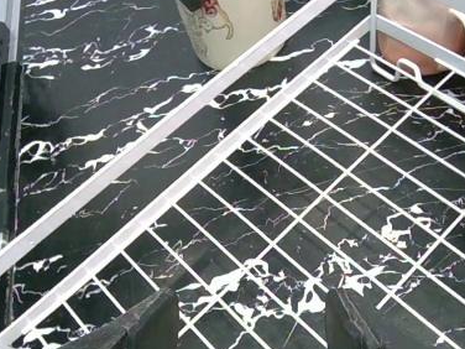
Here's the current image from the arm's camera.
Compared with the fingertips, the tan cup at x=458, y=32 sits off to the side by 16cm right.
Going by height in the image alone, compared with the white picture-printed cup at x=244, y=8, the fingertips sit lower.
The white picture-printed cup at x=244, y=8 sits 36cm from the gripper's fingertips.
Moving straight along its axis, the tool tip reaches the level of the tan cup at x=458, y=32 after 29cm.
